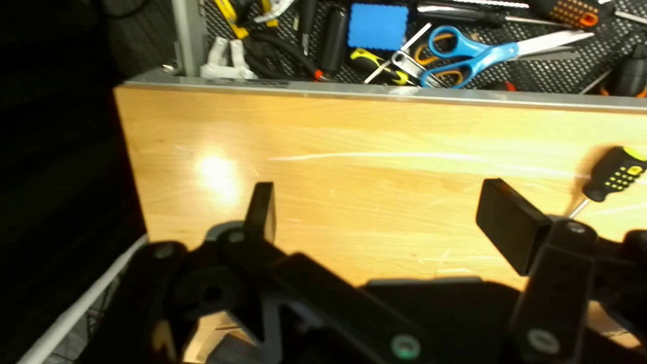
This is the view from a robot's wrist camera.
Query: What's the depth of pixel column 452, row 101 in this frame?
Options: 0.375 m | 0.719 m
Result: 0.375 m
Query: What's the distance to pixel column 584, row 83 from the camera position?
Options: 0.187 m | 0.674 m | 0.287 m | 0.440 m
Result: 0.440 m
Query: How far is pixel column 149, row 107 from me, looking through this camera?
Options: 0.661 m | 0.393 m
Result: 0.393 m
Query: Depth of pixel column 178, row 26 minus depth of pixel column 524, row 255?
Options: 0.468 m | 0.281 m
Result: 0.281 m
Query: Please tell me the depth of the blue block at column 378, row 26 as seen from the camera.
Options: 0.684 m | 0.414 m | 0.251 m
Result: 0.414 m
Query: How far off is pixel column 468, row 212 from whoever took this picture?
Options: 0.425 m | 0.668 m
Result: 0.425 m
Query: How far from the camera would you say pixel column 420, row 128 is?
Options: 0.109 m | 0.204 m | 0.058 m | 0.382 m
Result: 0.382 m
